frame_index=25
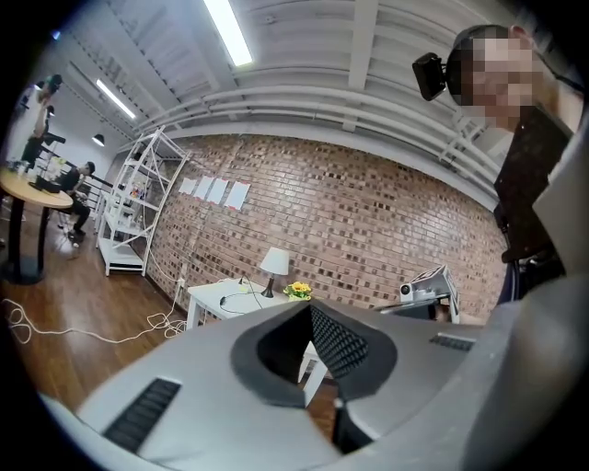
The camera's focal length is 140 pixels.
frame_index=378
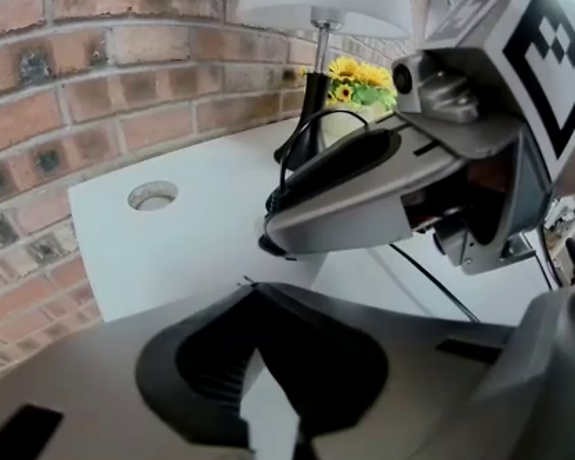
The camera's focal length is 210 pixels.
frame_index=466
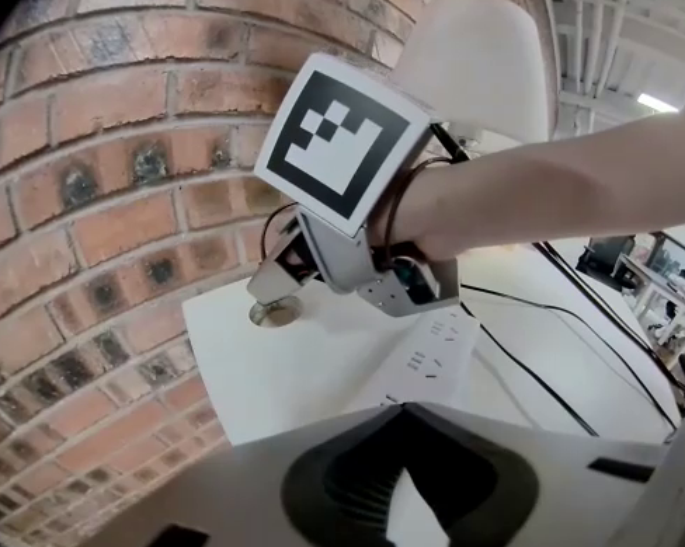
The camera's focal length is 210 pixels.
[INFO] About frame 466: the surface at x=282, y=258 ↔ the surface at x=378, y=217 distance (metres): 0.072
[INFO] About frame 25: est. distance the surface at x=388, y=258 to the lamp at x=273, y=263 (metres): 0.933
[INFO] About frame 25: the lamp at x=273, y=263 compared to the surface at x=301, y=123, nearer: lamp at x=273, y=263
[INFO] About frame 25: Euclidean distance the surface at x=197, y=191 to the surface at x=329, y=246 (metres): 1.645
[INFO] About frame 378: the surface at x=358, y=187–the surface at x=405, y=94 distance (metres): 0.075
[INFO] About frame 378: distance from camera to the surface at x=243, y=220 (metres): 0.205
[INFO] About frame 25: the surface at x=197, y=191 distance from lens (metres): 1.407
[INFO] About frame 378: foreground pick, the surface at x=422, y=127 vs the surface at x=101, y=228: surface at x=422, y=127
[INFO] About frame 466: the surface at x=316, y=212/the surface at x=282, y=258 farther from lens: surface at x=282, y=258
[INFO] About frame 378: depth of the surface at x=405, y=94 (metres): 0.103
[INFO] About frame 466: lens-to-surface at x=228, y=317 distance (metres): 0.220
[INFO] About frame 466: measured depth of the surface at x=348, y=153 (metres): 0.089
